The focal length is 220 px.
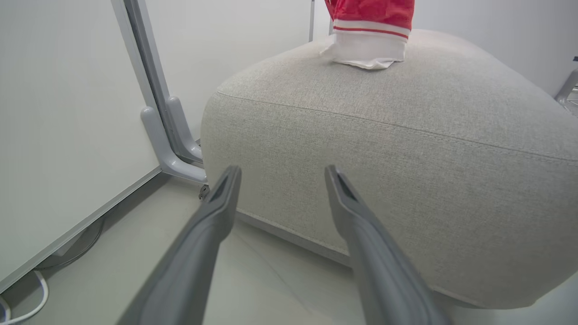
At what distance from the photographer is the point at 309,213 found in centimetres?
33.6

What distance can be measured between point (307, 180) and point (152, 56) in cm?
48.8

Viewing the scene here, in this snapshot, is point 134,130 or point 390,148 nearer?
point 390,148

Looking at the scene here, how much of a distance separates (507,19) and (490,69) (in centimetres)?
91.6

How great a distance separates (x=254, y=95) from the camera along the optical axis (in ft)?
1.073

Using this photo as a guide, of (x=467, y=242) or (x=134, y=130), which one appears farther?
(x=134, y=130)

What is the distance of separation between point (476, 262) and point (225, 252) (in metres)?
0.438

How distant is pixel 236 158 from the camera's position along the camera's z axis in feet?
1.155

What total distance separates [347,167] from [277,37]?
927 mm

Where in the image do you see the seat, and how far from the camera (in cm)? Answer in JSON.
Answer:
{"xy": [406, 158], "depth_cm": 24.3}

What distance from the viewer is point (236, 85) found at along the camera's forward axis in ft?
1.172

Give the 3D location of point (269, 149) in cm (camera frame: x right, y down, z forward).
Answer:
(-2.8, -0.9, 31.4)

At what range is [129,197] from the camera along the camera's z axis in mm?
613

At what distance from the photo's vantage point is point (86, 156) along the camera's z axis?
0.435 metres

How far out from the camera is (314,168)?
29.3cm

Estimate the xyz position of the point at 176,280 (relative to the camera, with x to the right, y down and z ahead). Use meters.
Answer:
(-0.030, 0.033, 0.057)

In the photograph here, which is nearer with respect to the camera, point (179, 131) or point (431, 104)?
point (431, 104)

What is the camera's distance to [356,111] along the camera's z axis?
268 mm
